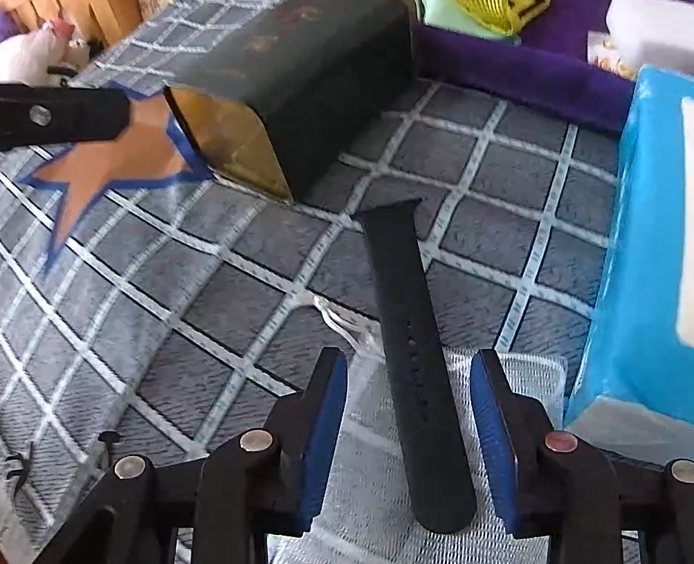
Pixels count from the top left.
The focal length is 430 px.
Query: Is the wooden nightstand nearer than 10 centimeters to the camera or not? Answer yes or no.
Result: I can't see the wooden nightstand here.
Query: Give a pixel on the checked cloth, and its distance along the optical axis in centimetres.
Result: [234, 307], 17.9 centimeters
